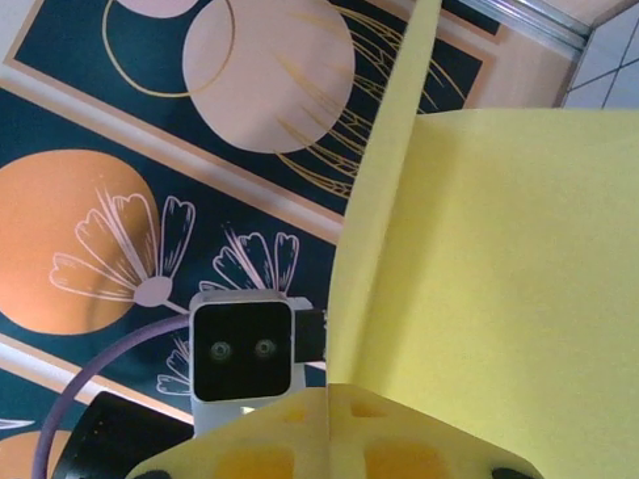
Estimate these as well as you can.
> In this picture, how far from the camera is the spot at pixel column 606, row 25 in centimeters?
roughly 68.8 cm
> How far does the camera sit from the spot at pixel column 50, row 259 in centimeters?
roughly 72.7 cm
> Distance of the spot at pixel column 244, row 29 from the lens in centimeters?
roughly 74.9 cm
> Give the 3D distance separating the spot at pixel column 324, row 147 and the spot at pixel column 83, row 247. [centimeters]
roughly 37.3 cm
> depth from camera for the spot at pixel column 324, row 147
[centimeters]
roughly 75.9 cm
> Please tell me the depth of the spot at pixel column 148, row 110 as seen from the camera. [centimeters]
roughly 73.5 cm
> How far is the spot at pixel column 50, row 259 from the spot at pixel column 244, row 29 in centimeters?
roughly 43.2 cm
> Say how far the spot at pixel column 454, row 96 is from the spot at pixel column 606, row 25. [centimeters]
roughly 21.7 cm
